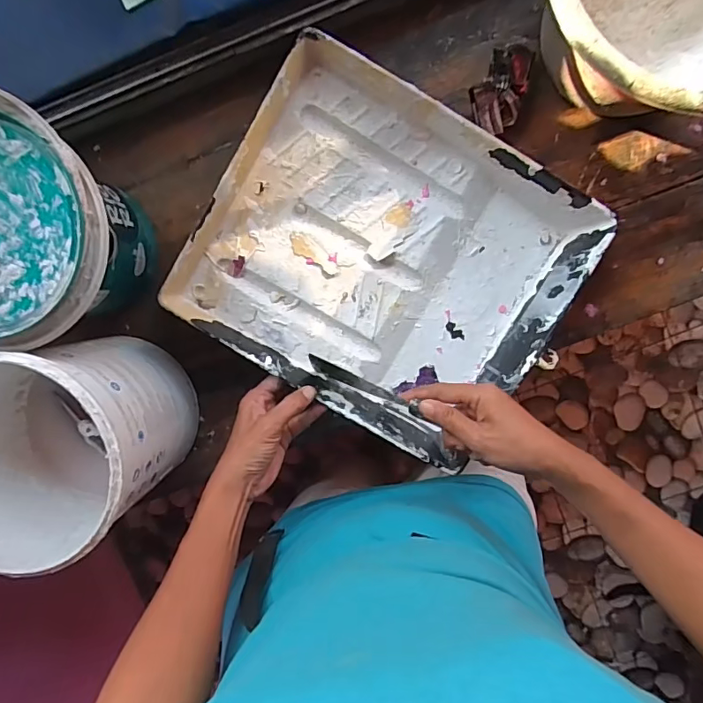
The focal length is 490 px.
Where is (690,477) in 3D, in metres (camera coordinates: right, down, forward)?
(0.877, 0.326, 1.271)

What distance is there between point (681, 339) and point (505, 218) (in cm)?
98.3

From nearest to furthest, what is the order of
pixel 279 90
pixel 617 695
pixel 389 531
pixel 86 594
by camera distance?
pixel 617 695 < pixel 389 531 < pixel 279 90 < pixel 86 594

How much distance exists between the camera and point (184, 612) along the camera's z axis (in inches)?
14.39

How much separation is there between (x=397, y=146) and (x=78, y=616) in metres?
1.152

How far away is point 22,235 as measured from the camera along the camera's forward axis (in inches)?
13.87

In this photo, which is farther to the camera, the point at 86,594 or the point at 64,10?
the point at 86,594

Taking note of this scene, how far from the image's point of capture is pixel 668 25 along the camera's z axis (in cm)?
46.4

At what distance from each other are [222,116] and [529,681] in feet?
1.736

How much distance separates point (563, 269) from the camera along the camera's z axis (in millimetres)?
488

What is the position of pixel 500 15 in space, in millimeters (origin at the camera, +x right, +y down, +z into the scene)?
(151, -342, 499)

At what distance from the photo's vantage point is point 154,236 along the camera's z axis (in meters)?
0.540

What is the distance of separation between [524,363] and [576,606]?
118.9cm

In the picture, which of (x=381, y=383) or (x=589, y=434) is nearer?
(x=381, y=383)

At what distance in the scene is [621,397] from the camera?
4.103ft

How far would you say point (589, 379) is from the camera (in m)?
1.251

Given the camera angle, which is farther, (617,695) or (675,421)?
(675,421)

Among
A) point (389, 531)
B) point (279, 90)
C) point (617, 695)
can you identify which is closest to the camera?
point (617, 695)

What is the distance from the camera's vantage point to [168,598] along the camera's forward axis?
14.53 inches

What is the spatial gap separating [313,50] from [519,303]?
0.323 m

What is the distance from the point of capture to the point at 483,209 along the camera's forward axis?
0.504m

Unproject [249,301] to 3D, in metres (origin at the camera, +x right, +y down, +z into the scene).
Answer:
(-0.103, -0.050, 0.494)

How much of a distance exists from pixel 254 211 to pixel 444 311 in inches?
8.65
